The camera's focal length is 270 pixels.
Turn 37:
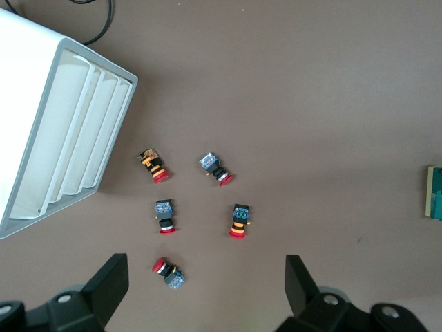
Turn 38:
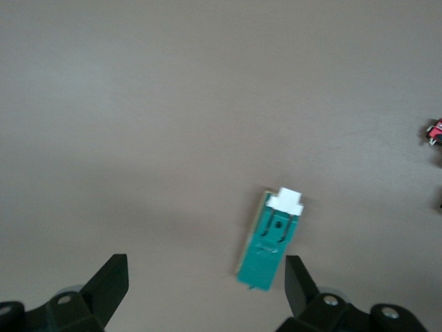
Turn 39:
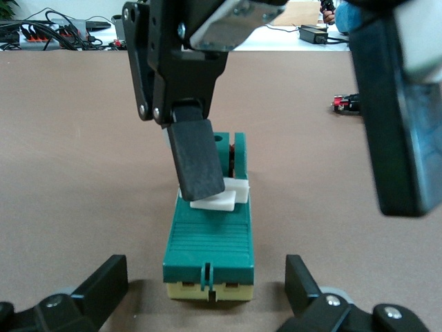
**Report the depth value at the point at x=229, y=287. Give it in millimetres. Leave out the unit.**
129

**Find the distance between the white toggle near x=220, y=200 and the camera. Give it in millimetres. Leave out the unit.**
142

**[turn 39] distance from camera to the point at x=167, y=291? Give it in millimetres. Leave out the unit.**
142

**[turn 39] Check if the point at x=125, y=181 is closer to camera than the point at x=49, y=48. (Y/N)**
Y

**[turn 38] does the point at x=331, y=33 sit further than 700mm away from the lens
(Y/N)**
N

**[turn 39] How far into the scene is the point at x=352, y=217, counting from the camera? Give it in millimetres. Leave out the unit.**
191

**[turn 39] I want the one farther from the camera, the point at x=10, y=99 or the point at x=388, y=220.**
point at x=10, y=99

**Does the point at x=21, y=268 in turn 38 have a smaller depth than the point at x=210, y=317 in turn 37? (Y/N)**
Y

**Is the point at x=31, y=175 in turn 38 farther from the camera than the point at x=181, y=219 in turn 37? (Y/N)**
N

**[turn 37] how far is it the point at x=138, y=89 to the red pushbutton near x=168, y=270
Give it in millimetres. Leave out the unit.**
435

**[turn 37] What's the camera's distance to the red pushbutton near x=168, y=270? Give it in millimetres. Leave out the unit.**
651

